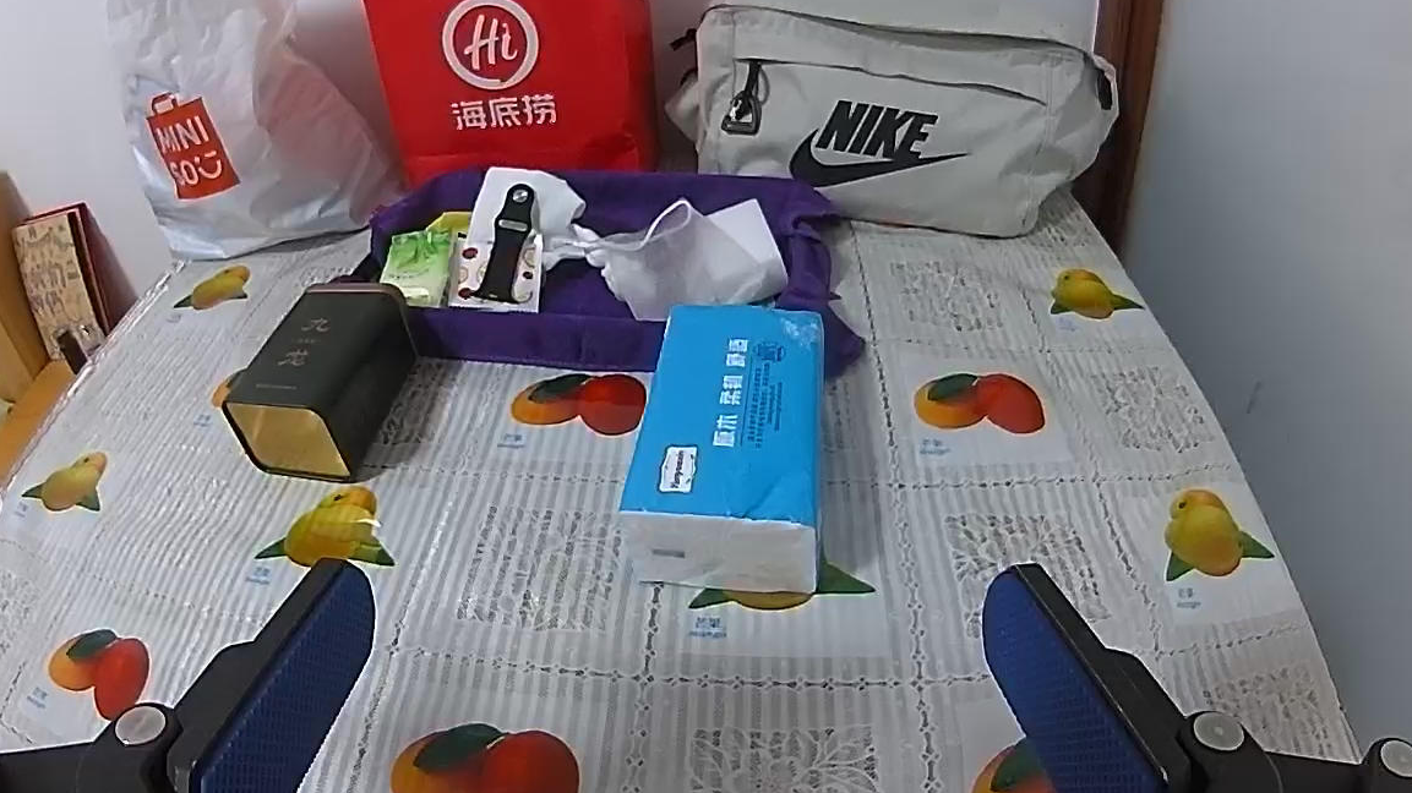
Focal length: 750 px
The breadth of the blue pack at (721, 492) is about 8 centimeters.
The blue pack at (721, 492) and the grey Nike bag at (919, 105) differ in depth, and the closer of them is the blue pack.
